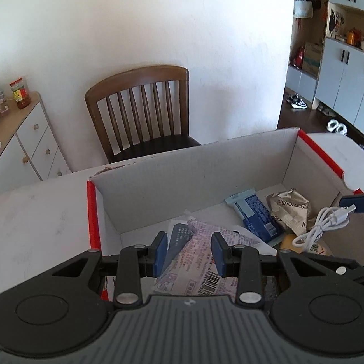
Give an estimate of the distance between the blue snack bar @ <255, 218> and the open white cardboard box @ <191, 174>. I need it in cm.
Approx. 10.8 centimetres.

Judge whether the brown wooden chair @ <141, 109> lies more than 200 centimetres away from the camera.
No.

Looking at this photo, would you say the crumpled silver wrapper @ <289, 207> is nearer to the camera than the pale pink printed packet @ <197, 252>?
No.

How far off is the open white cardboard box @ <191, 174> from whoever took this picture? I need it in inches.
Approx. 9.8 inches.

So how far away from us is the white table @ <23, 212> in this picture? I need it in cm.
Approx. 31.6 centimetres.

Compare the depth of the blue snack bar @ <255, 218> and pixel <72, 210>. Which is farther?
Pixel <72, 210>.

